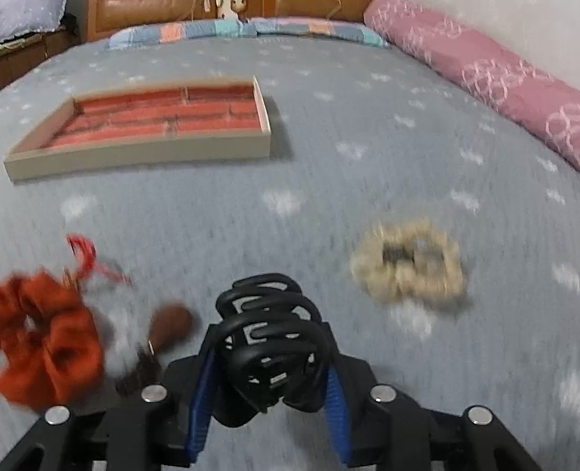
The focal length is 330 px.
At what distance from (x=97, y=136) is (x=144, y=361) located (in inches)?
14.49

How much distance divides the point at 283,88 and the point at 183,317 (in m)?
0.518

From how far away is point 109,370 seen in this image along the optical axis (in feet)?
0.524

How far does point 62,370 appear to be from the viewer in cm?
12.6

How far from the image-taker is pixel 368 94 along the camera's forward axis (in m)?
0.592

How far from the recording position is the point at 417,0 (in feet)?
4.292

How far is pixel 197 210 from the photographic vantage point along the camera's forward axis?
27.8 centimetres

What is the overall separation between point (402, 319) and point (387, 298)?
1.8cm

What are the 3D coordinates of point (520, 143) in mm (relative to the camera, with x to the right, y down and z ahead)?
(439, -176, 498)

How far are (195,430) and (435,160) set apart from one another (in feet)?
1.327

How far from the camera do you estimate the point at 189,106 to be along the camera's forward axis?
1.571 feet

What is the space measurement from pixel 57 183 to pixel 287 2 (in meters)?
1.702

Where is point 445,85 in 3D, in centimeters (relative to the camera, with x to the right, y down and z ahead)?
(44.5, -42.5, 79.6)

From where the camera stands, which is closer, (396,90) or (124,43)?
(396,90)

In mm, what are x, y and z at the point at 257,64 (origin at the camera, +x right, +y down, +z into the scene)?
(-77, -439, 768)

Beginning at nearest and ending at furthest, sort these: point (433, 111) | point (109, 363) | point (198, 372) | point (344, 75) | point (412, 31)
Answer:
point (198, 372), point (109, 363), point (433, 111), point (344, 75), point (412, 31)

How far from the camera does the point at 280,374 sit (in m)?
0.096

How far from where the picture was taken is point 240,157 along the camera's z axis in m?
0.344

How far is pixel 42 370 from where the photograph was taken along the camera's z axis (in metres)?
0.123

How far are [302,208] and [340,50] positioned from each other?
1.019m

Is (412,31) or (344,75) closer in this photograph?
(344,75)

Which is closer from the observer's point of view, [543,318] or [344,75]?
[543,318]

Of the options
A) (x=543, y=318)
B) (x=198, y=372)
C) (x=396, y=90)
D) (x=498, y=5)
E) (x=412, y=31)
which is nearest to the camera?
(x=198, y=372)
